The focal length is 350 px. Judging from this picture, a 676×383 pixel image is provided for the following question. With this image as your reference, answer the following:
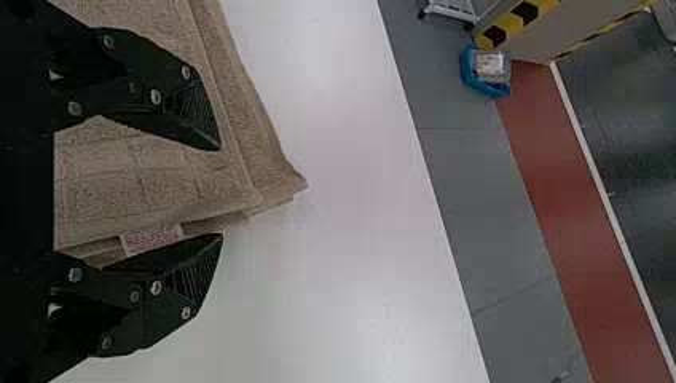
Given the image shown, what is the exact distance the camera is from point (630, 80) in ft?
11.275

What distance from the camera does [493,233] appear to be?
1640 millimetres

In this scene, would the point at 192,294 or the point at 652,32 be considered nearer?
the point at 192,294

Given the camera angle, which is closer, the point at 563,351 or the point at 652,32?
the point at 563,351

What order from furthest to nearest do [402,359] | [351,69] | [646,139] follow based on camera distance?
[646,139] > [351,69] > [402,359]

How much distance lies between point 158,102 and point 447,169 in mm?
1568

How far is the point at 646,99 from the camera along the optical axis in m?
3.528

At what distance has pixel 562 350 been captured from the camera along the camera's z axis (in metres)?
1.651

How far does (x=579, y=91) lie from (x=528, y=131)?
1033 mm

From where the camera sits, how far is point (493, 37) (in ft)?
6.538

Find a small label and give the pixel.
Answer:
[150,238]

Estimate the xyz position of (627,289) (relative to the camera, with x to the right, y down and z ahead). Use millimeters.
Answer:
(1798, 629, 2170)

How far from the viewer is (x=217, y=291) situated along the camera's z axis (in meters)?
0.221

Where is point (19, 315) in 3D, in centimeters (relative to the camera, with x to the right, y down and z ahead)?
(-8.7, 3.4, 9.3)

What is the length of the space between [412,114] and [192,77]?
59.81 inches

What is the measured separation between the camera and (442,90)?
5.794 feet

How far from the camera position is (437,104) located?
1.710 m

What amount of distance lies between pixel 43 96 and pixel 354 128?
24.0 cm
